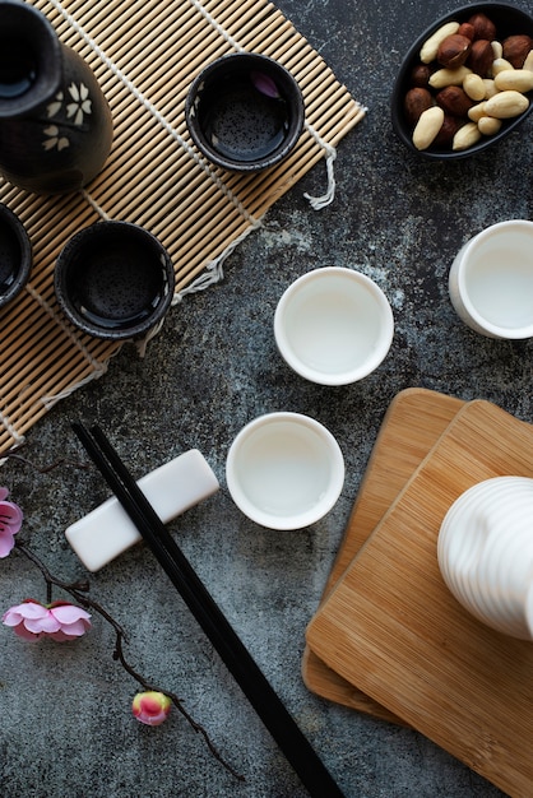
<question>Need depth of the white rectangular chopstick rest from the camera.</question>
<answer>About 514 millimeters.</answer>
<question>teleop here, will the white rectangular chopstick rest fit between the pads at 39 millimeters open? (yes/no)</question>
<answer>Yes.</answer>
<question>how long is the white rectangular chopstick rest actually, not in the image</question>
<answer>About 67 millimeters.</answer>
<question>What is the depth value of the black ceramic cup at 114,281?</question>
<answer>About 514 millimeters.</answer>
